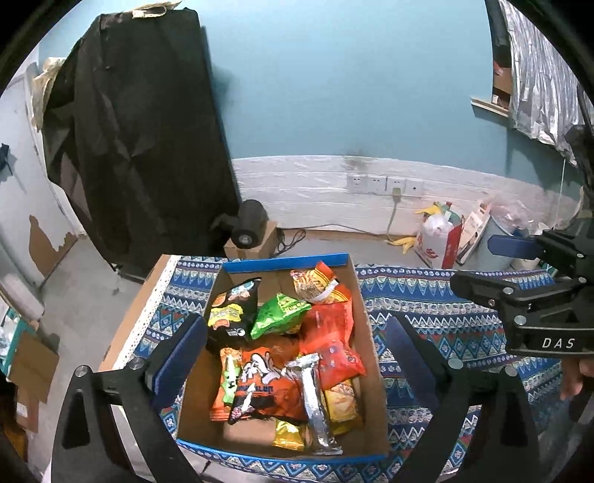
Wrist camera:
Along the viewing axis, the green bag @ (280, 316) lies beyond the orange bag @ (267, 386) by 51 millimetres.
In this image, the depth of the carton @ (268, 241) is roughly 1024 millimetres.
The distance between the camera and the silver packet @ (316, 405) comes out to 242 millimetres.
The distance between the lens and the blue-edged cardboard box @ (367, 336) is 259 millimetres.
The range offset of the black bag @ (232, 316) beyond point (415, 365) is 207 millimetres.
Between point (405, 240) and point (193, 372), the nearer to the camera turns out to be point (193, 372).
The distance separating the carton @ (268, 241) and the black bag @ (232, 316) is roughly 753 millimetres.
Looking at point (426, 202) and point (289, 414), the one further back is point (426, 202).
